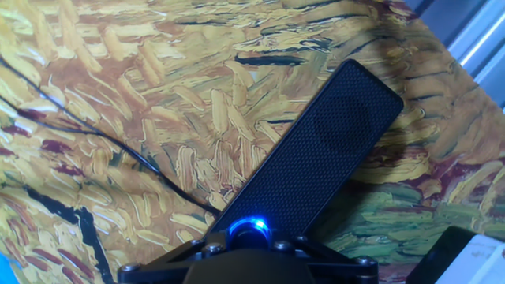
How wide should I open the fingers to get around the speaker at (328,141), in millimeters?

56 millimeters

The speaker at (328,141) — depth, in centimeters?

26.6 centimeters

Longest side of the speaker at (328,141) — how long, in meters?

0.135 meters

